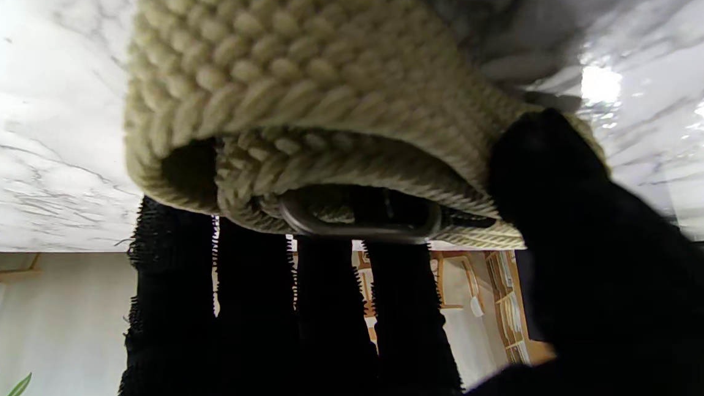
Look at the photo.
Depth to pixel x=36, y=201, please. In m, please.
0.178 m
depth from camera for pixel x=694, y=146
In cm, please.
16.1 cm
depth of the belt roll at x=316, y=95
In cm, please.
5.1 cm
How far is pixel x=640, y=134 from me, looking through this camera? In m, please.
0.143 m
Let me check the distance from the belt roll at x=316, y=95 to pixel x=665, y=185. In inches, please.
11.1 in
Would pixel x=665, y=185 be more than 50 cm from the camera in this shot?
No
